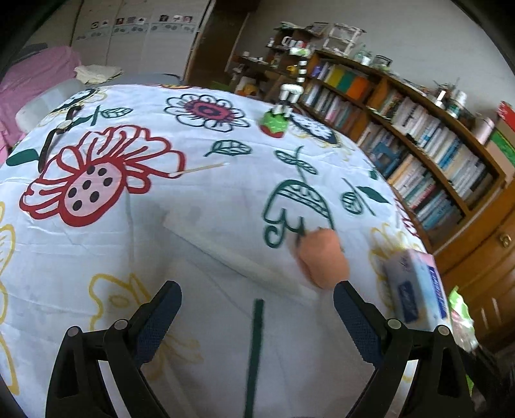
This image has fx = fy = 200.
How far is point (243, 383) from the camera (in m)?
0.100
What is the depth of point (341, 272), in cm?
15.4
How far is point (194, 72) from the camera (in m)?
2.831
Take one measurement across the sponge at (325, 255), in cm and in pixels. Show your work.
True size ≈ 4.3 cm
Edges: (300, 269), (343, 247)
Size in the image = sqrt((343 - 300)^2 + (269 - 247)^2) = 48 px
